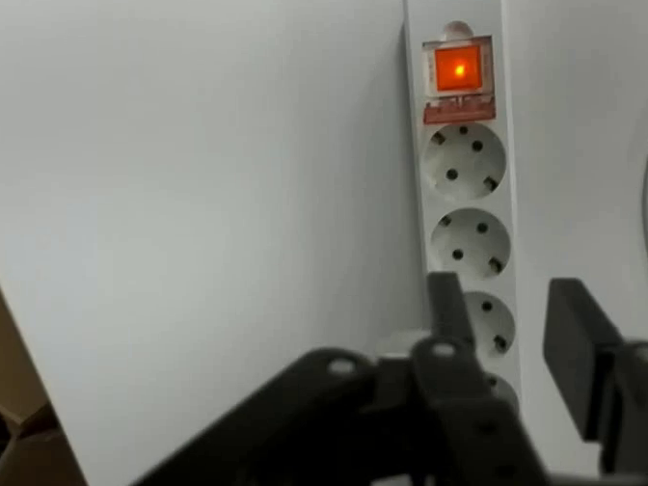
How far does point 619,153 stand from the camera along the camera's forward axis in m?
0.356

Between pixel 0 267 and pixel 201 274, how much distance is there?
128 millimetres

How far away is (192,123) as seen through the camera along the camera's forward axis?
0.404m

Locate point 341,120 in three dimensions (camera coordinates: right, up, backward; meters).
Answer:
(0.010, 0.067, -0.385)

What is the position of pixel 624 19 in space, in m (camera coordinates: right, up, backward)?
(0.151, 0.112, -0.345)

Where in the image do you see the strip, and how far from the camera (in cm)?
(467, 203), 34.4 cm

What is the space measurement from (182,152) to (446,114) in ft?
0.513

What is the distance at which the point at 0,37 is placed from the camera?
41.9cm

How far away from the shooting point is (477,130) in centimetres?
34.3

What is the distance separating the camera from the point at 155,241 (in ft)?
1.382

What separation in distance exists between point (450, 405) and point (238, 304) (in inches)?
12.67

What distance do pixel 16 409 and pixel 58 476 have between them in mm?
171

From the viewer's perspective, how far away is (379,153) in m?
0.384

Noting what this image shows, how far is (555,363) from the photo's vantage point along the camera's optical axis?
0.159 m

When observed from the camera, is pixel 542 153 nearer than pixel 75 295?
Yes

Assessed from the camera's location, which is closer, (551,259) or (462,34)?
(462,34)

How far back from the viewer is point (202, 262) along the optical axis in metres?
0.417

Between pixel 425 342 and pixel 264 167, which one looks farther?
pixel 264 167
